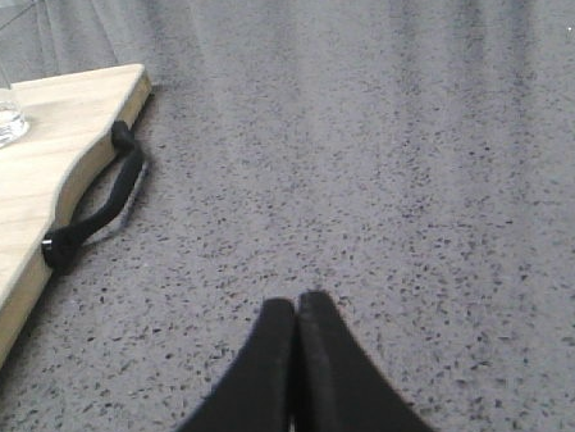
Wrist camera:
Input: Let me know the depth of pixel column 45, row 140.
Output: 33.0 cm
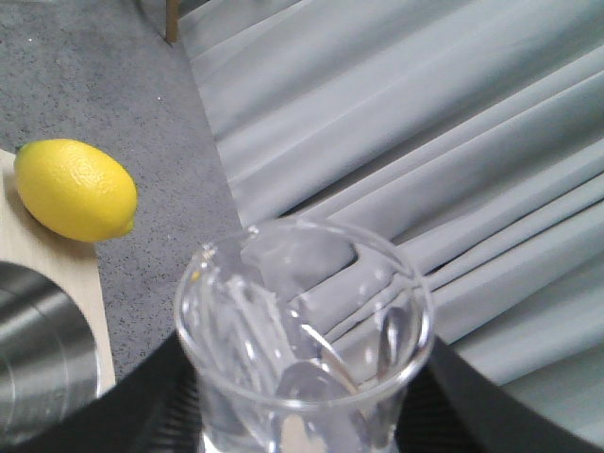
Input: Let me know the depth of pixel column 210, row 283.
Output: 10.3 cm
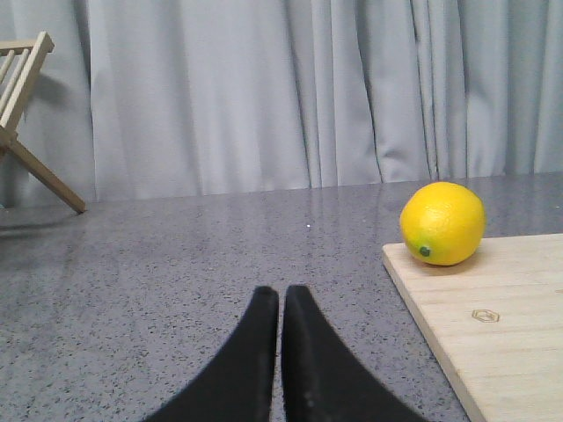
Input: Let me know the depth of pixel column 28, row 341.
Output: 34.3 cm
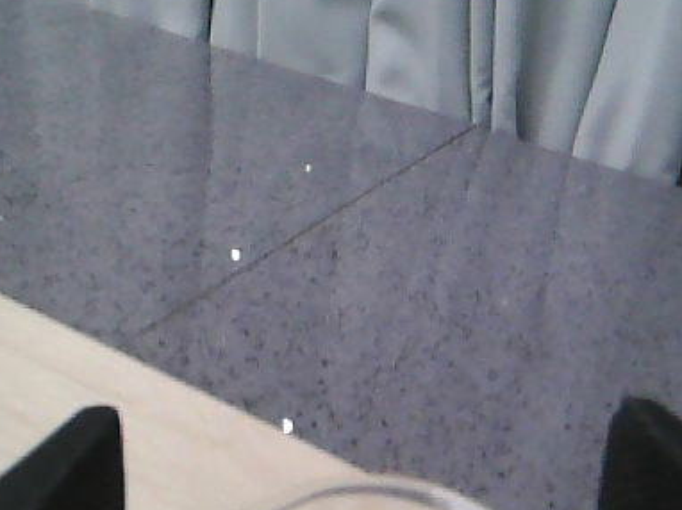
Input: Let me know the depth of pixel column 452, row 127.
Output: 51.1 cm
